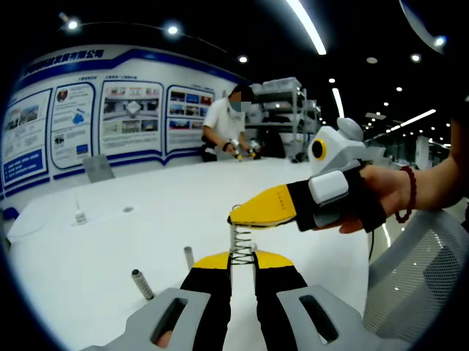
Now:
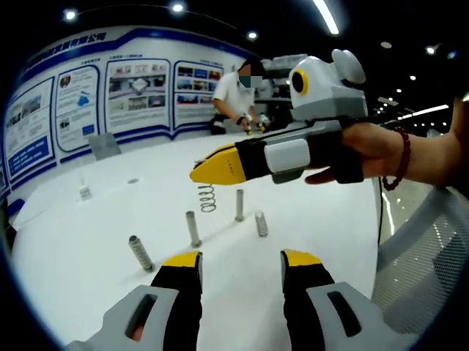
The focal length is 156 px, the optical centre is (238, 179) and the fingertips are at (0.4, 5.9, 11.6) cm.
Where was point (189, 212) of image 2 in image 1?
[187, 247]
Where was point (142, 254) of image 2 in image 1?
[144, 285]
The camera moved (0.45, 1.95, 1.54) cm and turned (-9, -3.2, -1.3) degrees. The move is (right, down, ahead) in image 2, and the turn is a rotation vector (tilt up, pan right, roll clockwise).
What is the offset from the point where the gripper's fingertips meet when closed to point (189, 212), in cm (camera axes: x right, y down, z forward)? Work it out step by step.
In image 1: (187, 247)
Lens distortion: too large to triangulate
Depth by eye ≈ 19.3 cm
Right of the camera ≈ -6.4 cm
Down from the camera ≈ 4.4 cm
Offset = (right, down, depth) - fingertips = (-6.4, 4.4, 19.3) - (0.4, 5.9, 11.6) = (-6.8, -1.5, 7.7) cm
Between the fingers? no
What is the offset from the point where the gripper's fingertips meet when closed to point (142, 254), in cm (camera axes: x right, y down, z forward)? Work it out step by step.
In image 1: (144, 285)
Lens distortion: too large to triangulate
Depth by eye ≈ 14.3 cm
Right of the camera ≈ -11.4 cm
Down from the camera ≈ 8.9 cm
Offset = (right, down, depth) - fingertips = (-11.4, 8.9, 14.3) - (0.4, 5.9, 11.6) = (-11.8, 3.0, 2.7) cm
Between the fingers? no
